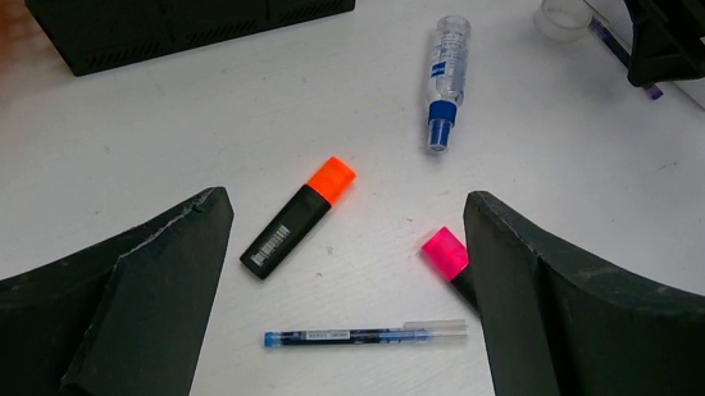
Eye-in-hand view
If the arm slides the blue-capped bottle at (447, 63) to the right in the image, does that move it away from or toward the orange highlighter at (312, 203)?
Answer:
Away from
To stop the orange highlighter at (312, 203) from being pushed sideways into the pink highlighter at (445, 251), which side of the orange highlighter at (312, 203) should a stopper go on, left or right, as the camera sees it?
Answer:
Right
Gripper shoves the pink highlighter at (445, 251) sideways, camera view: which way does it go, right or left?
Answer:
Right
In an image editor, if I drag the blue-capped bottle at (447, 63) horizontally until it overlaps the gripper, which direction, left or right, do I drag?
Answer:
Left
